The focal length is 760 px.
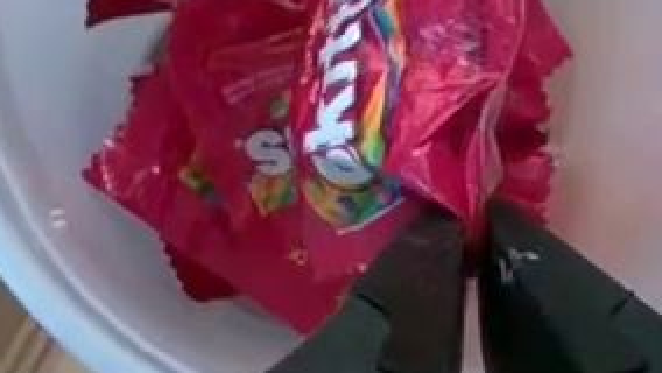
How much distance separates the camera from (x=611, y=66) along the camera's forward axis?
0.17m

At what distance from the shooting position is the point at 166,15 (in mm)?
162

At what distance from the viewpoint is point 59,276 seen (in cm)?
10.4

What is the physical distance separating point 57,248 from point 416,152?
0.05 m

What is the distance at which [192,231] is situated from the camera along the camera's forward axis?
164 mm

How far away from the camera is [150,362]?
105 mm

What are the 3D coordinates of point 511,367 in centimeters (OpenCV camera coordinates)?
(2.0, 1.9, 8.3)

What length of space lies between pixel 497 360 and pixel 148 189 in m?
0.09

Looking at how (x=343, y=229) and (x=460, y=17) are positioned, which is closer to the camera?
(x=460, y=17)

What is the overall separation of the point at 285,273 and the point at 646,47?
0.09 m

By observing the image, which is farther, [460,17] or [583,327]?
[460,17]

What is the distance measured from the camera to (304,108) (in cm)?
12.5

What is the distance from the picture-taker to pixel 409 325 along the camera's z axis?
0.225 feet

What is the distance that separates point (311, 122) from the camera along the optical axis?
4.84 inches

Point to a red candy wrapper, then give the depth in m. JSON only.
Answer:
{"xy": [353, 80], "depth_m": 0.116}

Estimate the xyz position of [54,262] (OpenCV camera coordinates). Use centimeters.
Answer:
(-3.6, 1.0, 10.5)

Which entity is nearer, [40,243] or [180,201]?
[40,243]

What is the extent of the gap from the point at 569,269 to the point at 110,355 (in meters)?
0.06
